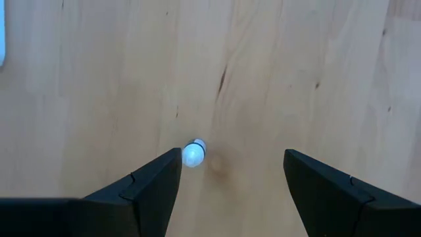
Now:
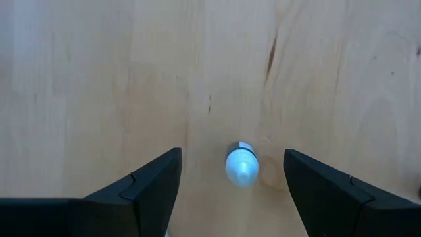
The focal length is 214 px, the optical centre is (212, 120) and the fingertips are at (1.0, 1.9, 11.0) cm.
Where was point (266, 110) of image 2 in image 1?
[216, 118]
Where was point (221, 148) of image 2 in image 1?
[182, 143]
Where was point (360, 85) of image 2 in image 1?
[280, 105]
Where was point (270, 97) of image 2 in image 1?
[219, 108]
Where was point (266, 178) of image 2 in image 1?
[213, 166]
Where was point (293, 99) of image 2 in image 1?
[235, 111]
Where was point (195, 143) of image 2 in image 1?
[164, 139]
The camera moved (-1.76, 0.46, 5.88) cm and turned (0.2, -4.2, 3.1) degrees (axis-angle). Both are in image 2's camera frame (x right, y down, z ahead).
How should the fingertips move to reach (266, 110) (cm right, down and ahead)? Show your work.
In image 1: (216, 118)
Lens distortion: small
Corrected for the turn = (216, 118) rotated by (-0.2, 4.2, -3.1) degrees = (232, 118)
Parallax in x = 232 − 266 = -34 px
Pixels from centre = 232 − 212 = 20 px
Depth = (focal length × move right − pixels from centre × move ahead) ÷ parallax = (214 × (-1.76) − 20 × 5.88) ÷ (-34) = (-376.64 − 117.6) ÷ (-34) = -494.24 ÷ (-34) = 14.5 cm
Right of the camera = (x − centre x) × depth ÷ focal length = (266 − 212) × 14.5 ÷ 214 = 3.7 cm
Down from the camera = (y − centre y) × depth ÷ focal length = (110 − 120) × 14.5 ÷ 214 = -0.7 cm
From the fingertips = (right, down, depth) − fingertips = (3.7, -0.7, 14.5) − (1.0, 1.9, 11.0) = (2.7, -2.6, 3.5) cm
Between the fingers? no
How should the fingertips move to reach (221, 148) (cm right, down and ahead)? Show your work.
In image 1: (182, 143)
Lens distortion: small
Corrected for the turn = (182, 143) rotated by (-0.2, 4.2, -3.1) degrees = (199, 145)
Parallax in x = 199 − 221 = -22 px
Pixels from centre = 199 − 212 = -13 px
Depth = (focal length × move right − pixels from centre × move ahead) ÷ parallax = (214 × (-1.76) − (-13) × 5.88) ÷ (-22) = (-376.64 − (-76.44)) ÷ (-22) = -300.2 ÷ (-22) = 13.6 cm
Right of the camera = (x − centre x) × depth ÷ focal length = (221 − 212) × 13.6 ÷ 214 = 0.6 cm
Down from the camera = (y − centre y) × depth ÷ focal length = (148 − 120) × 13.6 ÷ 214 = 1.8 cm
From the fingertips = (right, down, depth) − fingertips = (0.6, 1.8, 13.6) − (1.0, 1.9, 11.0) = (-0.4, -0.1, 2.6) cm
Between the fingers? no
